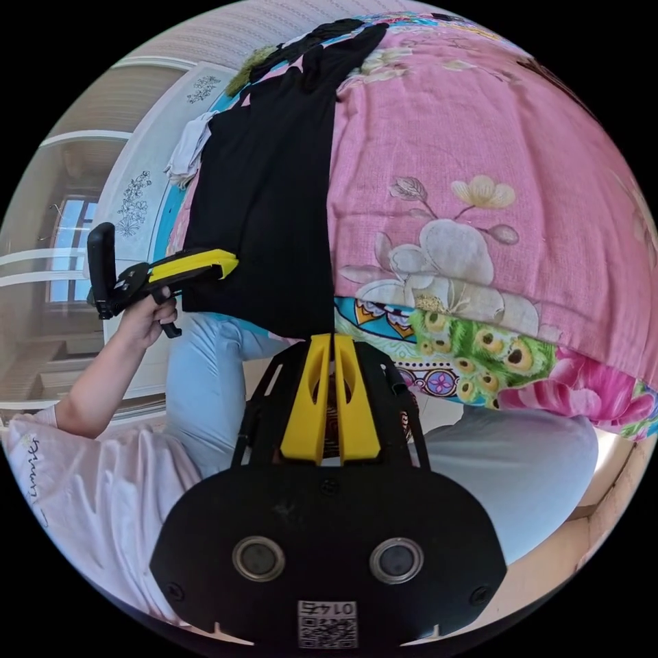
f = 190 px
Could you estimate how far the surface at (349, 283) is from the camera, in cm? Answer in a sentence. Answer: In camera coordinates, the surface at (349, 283) has a depth of 14.4cm.
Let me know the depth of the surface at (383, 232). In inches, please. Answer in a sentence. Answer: The surface at (383, 232) appears at a camera distance of 4.6in.
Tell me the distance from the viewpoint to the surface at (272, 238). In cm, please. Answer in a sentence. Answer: The depth of the surface at (272, 238) is 18.2cm.
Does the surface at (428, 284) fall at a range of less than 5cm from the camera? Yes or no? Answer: No.
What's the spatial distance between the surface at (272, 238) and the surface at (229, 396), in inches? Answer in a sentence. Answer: The real-world distance between the surface at (272, 238) and the surface at (229, 396) is approximately 11.6in.
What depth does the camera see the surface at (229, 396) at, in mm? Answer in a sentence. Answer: Seen from the camera, the surface at (229, 396) lies at a depth of 333mm.
